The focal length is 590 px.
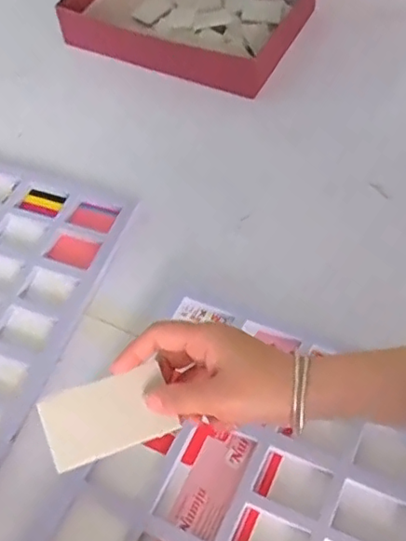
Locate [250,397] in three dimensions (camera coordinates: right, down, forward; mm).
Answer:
(31, 83, 382)

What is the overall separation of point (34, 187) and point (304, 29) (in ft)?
1.417

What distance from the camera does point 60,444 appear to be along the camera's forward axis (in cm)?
39.1

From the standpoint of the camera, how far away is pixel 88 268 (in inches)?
24.46

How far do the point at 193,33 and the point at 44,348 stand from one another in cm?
46.6

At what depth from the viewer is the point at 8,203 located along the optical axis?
0.673 m

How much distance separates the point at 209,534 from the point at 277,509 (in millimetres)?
58

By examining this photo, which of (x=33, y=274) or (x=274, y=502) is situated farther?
(x=33, y=274)

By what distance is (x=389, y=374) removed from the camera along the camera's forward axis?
37.5 centimetres

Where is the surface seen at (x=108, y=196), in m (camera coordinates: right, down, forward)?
(-0.107, -0.083, 0.675)

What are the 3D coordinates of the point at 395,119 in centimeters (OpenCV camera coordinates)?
(22.9, -17.9, 71.7)

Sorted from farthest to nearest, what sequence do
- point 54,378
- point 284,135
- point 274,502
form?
point 284,135 > point 54,378 > point 274,502

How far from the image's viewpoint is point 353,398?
380 mm

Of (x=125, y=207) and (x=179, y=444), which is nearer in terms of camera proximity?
(x=179, y=444)

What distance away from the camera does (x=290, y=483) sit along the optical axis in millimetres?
469

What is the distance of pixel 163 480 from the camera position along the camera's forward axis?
485 millimetres

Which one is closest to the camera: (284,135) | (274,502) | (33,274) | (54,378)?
(274,502)

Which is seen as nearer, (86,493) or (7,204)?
(86,493)

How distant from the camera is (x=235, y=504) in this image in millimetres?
467

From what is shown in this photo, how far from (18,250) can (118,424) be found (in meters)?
0.299

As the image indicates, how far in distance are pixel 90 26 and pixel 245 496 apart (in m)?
0.630

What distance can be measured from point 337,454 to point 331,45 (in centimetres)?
57.8

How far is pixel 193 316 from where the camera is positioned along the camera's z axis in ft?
1.892
